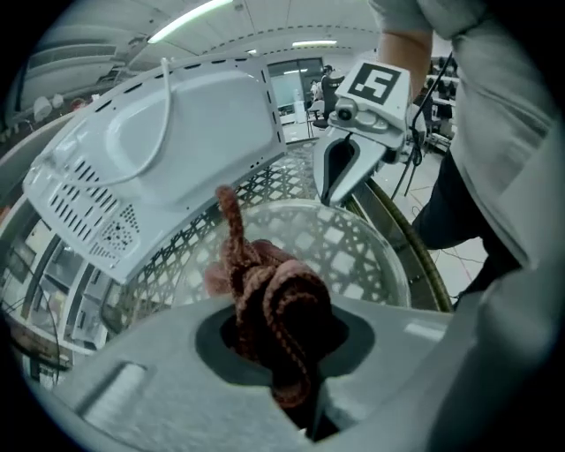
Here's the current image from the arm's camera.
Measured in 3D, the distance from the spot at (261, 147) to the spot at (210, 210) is 6.9 inches.
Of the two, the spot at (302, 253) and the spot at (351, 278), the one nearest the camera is the spot at (351, 278).
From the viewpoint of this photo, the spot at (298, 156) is 14.6 inches away.
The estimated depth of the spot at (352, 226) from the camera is 6.6 inches.
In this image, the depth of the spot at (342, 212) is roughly 7.0 inches.
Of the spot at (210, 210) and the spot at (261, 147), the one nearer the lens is the spot at (261, 147).
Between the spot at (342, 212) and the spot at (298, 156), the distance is 10.5 inches.
